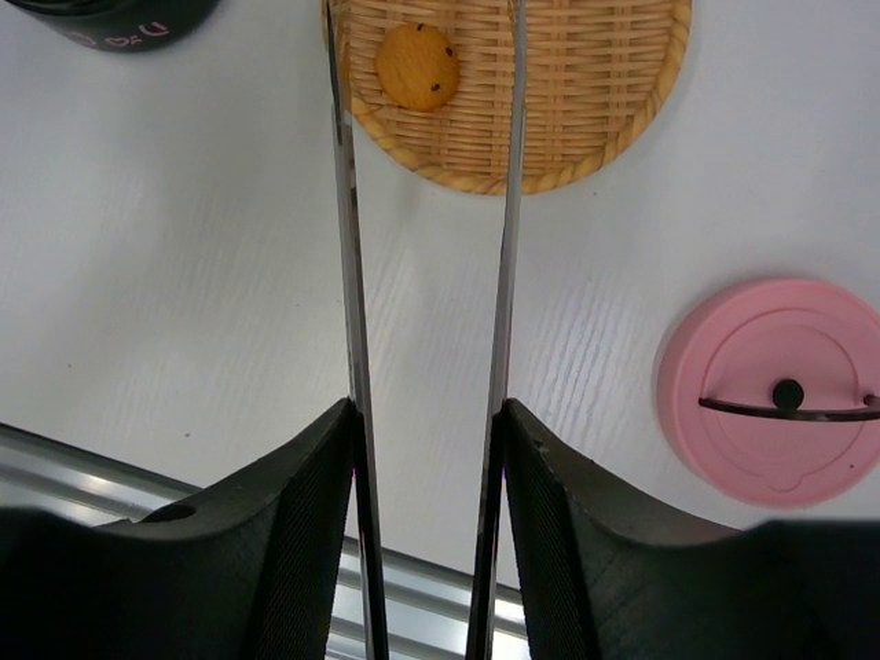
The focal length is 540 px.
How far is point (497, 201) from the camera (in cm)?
28.5
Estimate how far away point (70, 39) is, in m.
0.27
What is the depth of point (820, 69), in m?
0.28
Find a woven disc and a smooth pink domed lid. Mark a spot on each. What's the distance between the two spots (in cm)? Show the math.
Woven disc: pixel (607, 58), depth ≈ 26.6 cm
Smooth pink domed lid: pixel (787, 349), depth ≈ 27.3 cm
Difference across the image ≈ 17.3 cm
Depth difference = 27.3 - 26.6 = 0.7 cm
Total distance = √(difference across the image² + depth difference²) = √(17.3² + 0.7²) = 17.3 cm
